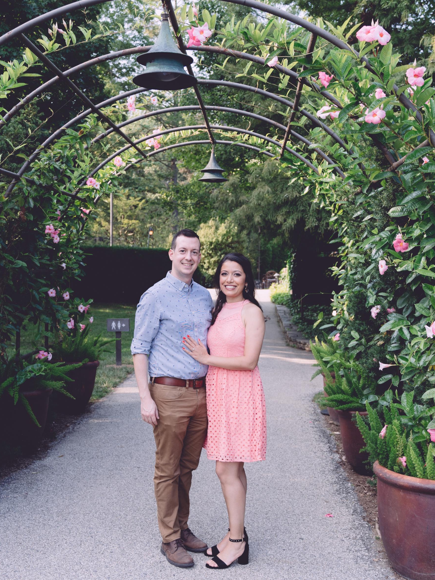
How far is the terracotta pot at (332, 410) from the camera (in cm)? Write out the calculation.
Opposite edges: (327, 393), (335, 424)
Actual size ≈ 33.1 cm
Size in the image = √((335 − 327)² + (424 − 393)²) = 32 px
Focal length ≈ 570 px
Depth = focal length × actual size ÷ size in the image = 570 × 33.1 ÷ 32 = 589.6 cm
